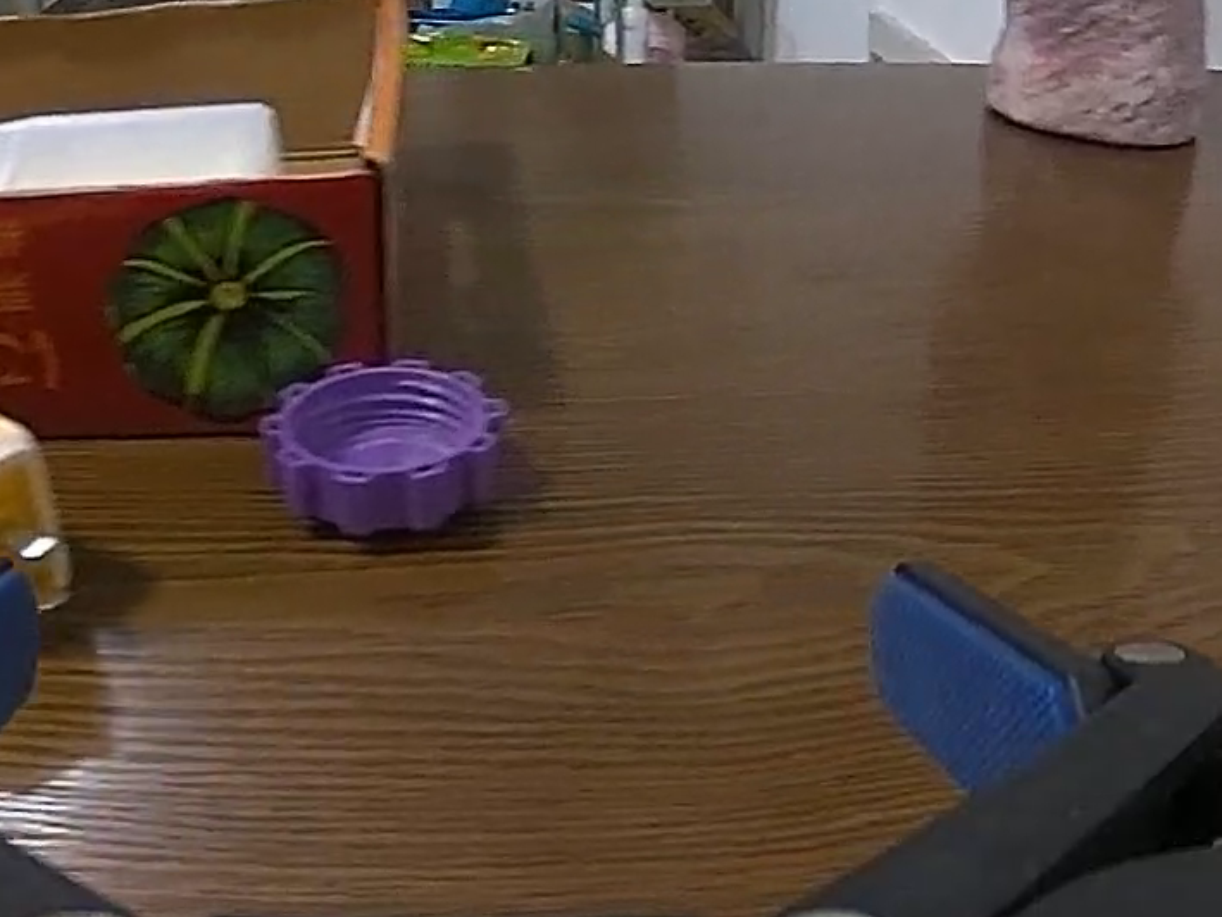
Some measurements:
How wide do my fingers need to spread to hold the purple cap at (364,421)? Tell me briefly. Around 5.1 centimeters, I'd say.
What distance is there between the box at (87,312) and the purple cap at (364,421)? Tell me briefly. Straight line: 7.4 centimeters.
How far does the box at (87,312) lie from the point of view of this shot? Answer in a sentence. I'd estimate 30.7 centimeters.
